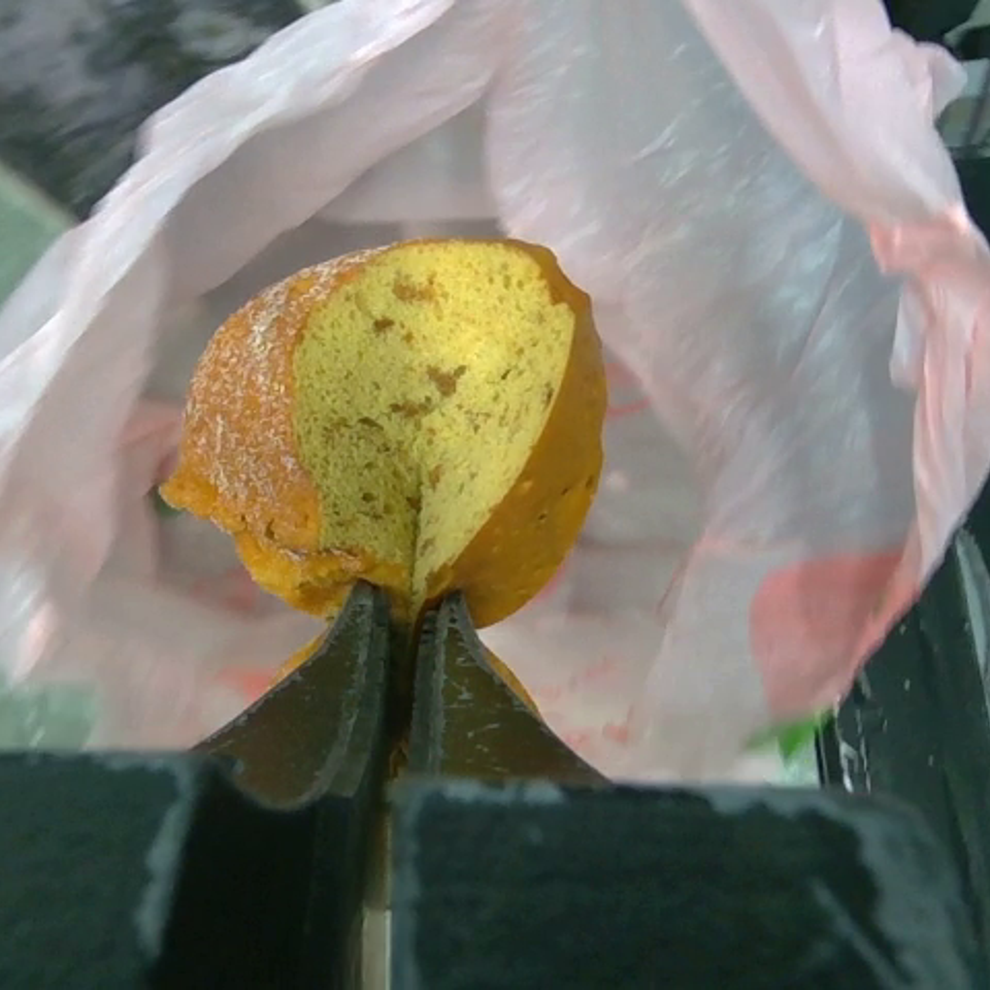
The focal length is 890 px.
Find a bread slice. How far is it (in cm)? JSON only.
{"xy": [394, 448], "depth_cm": 13.1}
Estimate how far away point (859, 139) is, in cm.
19.0
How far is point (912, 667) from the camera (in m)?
0.38
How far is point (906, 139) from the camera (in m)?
0.19
